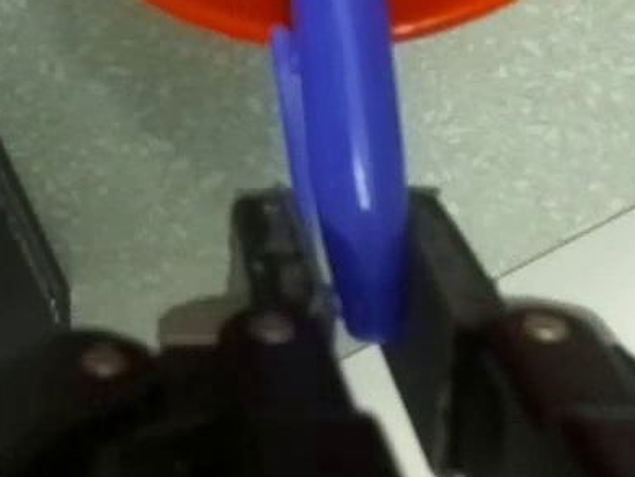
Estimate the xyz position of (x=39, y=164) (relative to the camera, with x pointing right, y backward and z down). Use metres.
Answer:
(-0.069, -0.294, -0.018)

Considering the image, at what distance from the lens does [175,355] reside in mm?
132

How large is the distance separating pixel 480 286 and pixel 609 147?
0.185 meters

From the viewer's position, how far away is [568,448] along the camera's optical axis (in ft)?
0.365

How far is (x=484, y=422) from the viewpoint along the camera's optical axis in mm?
144

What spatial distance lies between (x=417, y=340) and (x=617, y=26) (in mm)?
154

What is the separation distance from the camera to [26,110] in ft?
0.923

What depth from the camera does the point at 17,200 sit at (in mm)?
285

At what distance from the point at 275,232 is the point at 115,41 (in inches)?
5.18

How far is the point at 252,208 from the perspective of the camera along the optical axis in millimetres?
164

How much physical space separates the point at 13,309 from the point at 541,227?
15.0 centimetres

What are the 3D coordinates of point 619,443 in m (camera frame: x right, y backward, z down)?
(0.025, -0.108, 0.017)

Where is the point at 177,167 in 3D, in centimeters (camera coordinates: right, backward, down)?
(-3.6, -30.3, -1.8)

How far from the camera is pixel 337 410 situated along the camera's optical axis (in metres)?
0.111

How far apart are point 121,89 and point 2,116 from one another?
3.0 centimetres

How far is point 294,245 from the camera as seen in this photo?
0.154m

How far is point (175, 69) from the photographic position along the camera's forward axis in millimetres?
280
